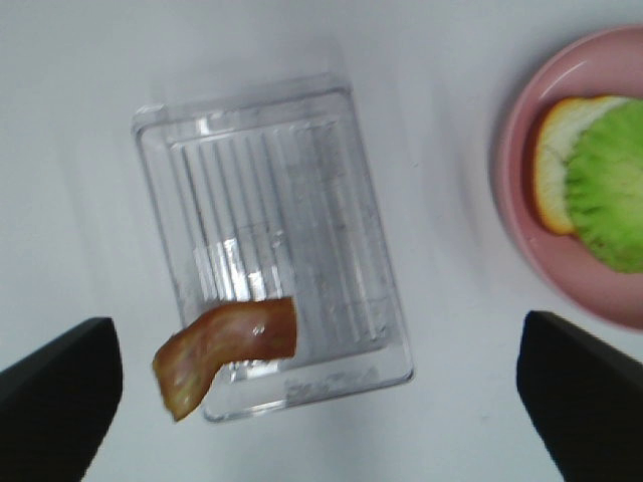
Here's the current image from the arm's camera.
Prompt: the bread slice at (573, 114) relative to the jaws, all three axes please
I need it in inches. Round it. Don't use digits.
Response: Right seven inches / up one inch / forward nine inches.

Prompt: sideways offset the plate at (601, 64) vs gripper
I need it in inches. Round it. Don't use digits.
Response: Right eight inches.

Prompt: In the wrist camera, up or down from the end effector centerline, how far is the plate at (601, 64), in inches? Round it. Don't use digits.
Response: Up two inches.

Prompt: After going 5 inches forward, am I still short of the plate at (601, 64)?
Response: Yes.

